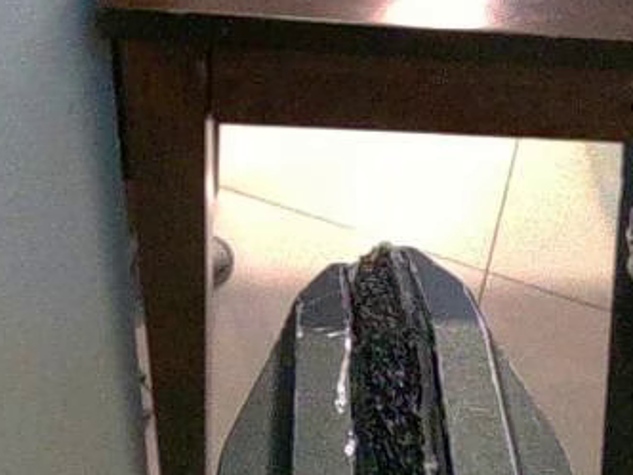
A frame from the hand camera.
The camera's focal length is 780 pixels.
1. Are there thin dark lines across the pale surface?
Yes, thin dark lines cross the pale surface.
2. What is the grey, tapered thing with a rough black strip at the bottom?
The gripper's finger or jaw
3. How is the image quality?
The photo is grainy and a bit blurry, with bright glare in places.
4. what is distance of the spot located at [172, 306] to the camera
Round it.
58 cm
